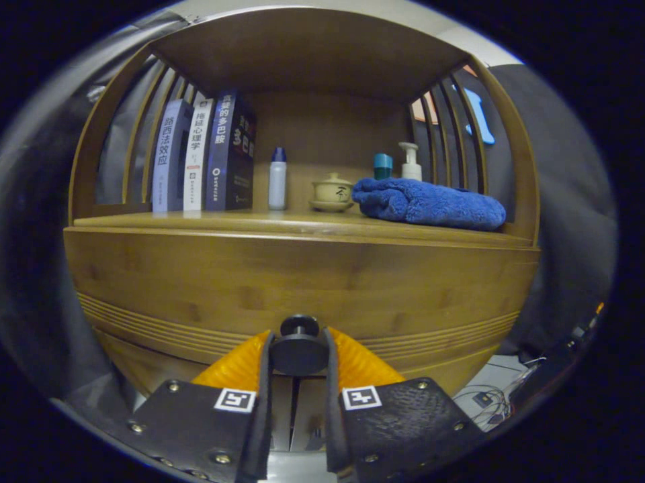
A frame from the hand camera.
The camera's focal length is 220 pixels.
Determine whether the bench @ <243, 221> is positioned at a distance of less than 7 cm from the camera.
no

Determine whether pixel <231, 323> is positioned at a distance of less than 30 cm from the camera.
yes

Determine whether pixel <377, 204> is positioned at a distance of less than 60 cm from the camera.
yes

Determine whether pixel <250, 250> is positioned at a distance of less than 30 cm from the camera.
yes

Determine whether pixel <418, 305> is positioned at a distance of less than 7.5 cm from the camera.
no

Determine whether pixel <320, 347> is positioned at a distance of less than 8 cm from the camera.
no

